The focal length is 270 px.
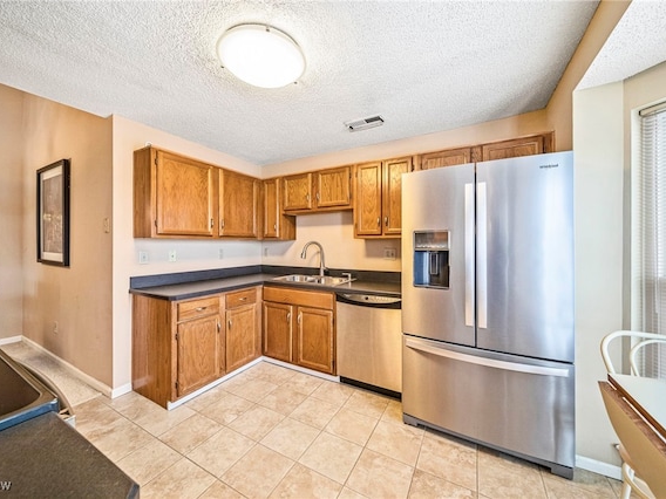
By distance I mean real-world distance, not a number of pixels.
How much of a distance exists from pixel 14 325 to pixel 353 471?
15.3 feet

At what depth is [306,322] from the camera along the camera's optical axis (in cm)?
276

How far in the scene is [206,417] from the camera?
2.05 metres

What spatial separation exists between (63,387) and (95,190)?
179 centimetres

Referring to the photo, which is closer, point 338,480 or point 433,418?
point 338,480

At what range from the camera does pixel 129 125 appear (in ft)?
7.61

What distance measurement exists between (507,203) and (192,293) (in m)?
2.36

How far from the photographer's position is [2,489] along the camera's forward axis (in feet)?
1.50

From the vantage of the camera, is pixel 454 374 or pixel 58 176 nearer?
pixel 454 374

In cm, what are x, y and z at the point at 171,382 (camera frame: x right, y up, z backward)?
(-126, -104, -209)

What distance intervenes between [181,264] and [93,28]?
78.0 inches

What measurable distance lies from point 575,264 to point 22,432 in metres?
2.38

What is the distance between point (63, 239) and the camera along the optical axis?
263cm

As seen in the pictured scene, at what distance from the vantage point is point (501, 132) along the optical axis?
2491mm

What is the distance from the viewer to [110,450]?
1690mm

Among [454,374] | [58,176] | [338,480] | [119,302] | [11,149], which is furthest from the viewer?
[11,149]

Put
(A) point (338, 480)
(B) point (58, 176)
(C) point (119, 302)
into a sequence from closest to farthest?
(A) point (338, 480) → (C) point (119, 302) → (B) point (58, 176)

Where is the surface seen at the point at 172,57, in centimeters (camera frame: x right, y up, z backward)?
(-95, 113, -158)

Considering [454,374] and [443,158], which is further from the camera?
[443,158]

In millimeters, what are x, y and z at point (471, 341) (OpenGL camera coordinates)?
(889, -593, -1812)

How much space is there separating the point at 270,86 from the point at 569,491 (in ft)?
9.14

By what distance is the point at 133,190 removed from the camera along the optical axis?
2.34 meters

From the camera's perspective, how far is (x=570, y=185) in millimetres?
1602
